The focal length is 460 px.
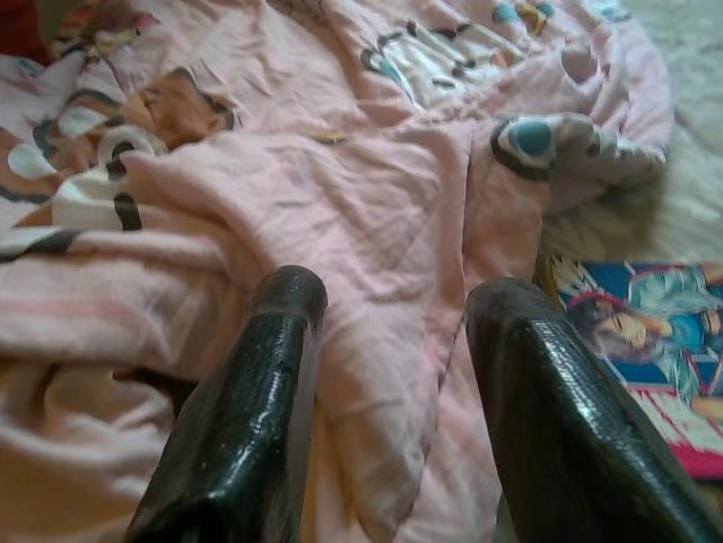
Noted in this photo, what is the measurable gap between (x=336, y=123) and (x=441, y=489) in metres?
0.30

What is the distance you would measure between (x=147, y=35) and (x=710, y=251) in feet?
1.85

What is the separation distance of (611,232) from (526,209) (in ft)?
0.41

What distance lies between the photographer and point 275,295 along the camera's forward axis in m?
0.09

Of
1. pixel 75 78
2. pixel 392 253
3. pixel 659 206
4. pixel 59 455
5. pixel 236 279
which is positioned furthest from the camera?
pixel 75 78

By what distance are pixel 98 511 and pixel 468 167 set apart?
26.4cm

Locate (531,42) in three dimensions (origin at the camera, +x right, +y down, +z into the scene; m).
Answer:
(0.196, -0.262, 0.515)

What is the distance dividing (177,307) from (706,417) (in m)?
0.29

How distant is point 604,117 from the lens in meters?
0.44

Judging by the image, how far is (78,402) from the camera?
16.9 centimetres

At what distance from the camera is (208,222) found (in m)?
0.22

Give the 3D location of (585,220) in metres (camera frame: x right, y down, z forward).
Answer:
(0.185, -0.042, 0.369)

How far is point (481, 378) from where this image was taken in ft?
0.30

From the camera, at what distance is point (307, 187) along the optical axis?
263mm

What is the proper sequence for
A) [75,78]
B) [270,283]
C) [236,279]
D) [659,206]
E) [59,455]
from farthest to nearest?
[75,78] > [659,206] > [236,279] > [59,455] > [270,283]

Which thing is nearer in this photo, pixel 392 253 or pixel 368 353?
pixel 368 353

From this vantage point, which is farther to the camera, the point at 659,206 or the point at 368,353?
the point at 659,206

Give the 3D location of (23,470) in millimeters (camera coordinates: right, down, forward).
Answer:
(-115, 68, 155)

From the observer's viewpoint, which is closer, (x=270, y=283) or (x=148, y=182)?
(x=270, y=283)

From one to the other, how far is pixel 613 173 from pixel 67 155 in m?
0.41

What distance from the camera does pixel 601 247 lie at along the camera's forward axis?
0.35 m

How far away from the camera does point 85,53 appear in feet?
1.55

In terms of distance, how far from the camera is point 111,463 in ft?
0.54
